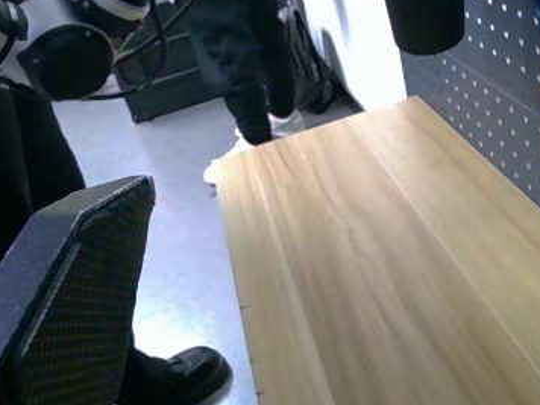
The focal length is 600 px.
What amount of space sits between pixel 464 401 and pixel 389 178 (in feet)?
0.95

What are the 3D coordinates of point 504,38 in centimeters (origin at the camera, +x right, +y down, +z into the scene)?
(21.3, -14.9, 52.2)

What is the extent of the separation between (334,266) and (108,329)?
0.47 m

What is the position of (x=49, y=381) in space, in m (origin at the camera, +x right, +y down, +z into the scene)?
(-0.024, 0.019, 0.067)

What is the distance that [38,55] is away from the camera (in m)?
0.40

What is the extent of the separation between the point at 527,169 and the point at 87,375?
547 millimetres

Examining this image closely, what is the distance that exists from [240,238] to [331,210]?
9.8 centimetres

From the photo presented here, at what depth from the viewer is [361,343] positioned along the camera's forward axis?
1.528 ft

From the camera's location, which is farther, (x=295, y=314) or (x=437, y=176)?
(x=437, y=176)

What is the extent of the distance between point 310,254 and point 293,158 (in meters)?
0.19

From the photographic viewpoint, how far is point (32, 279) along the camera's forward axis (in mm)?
69

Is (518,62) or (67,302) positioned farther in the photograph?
(518,62)

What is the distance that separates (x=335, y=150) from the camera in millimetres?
722

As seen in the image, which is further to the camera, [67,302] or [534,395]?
[534,395]

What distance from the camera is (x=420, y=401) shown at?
0.41m

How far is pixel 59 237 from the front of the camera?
7.5cm

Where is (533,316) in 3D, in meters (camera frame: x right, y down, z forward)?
(0.195, 0.084, 0.440)

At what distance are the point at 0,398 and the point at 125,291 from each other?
29 millimetres

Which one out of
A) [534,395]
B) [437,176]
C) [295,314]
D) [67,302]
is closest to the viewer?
[67,302]

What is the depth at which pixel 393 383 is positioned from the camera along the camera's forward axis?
42.7 centimetres

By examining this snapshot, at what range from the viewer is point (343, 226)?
1.951 ft

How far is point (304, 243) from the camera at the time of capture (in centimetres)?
58.9

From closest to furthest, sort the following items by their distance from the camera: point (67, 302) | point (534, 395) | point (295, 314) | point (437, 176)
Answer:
point (67, 302) < point (534, 395) < point (295, 314) < point (437, 176)
